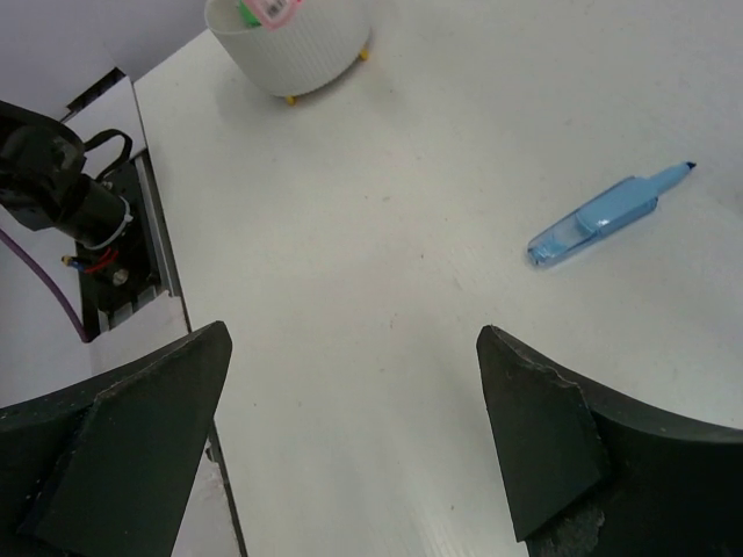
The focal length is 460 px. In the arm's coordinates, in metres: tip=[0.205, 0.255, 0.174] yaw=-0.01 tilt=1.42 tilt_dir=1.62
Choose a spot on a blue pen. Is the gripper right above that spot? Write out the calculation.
Blue pen: at (630, 200)
Where the gripper would land: (454, 432)
Offset right in the picture ≈ 0.129 m
Offset up in the picture ≈ 0.128 m
Picture right, in the arm's axes = (cos(yaw), sin(yaw)) = (cos(-0.01), sin(-0.01)) = (1.000, -0.010)
Picture up, in the arm's axes = (-sin(yaw), cos(yaw)) = (0.010, 1.000)
Move = offset right × picture right + offset up × picture up = 0.129 × (1.000, -0.010) + 0.128 × (0.010, 1.000) = (0.130, 0.127) m
New position = tip + move = (0.205, 0.255) + (0.130, 0.127) = (0.335, 0.382) m
Length of the move = √(0.130² + 0.127²) = 0.182 m
Lined up (within 0.02 m)? 0.182 ≥ 0.02, so no
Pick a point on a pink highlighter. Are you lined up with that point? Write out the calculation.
Pink highlighter: at (272, 20)
Where the gripper would land: (454, 432)
Offset right in the picture ≈ -0.104 m
Offset up in the picture ≈ 0.326 m
Picture right, in the arm's axes = (cos(yaw), sin(yaw)) = (cos(-0.01), sin(-0.01)) = (1.000, -0.010)
Picture up, in the arm's axes = (-sin(yaw), cos(yaw)) = (0.010, 1.000)
Move = offset right × picture right + offset up × picture up = -0.104 × (1.000, -0.010) + 0.326 × (0.010, 1.000) = (-0.101, 0.327) m
New position = tip + move = (0.205, 0.255) + (-0.101, 0.327) = (0.104, 0.582) m
Length of the move = √((-0.101)² + 0.327²) = 0.342 m
Lined up (within 0.02 m)? 0.342 ≥ 0.02, so no
